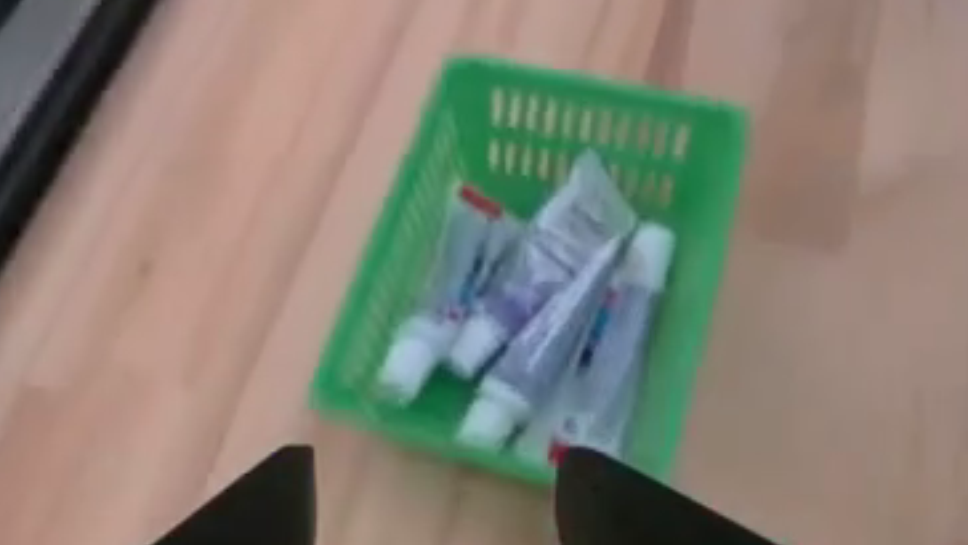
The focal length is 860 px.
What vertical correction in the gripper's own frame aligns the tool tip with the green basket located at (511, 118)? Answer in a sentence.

You'd move 22 mm up.

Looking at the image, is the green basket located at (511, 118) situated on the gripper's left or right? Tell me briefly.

Right, judging by the image.

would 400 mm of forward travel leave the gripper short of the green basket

No

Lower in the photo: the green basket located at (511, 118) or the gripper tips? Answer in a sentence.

The gripper tips are lower in the photo.

